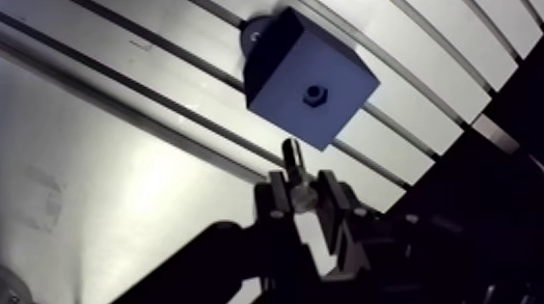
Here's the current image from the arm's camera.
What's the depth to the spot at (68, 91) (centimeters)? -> 33.0 centimeters
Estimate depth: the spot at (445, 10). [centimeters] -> 33.5 centimeters
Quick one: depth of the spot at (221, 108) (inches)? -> 14.6 inches
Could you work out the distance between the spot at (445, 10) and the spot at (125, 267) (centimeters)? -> 46.8 centimeters
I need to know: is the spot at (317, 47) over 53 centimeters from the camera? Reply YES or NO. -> NO
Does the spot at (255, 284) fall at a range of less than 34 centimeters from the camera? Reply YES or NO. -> NO
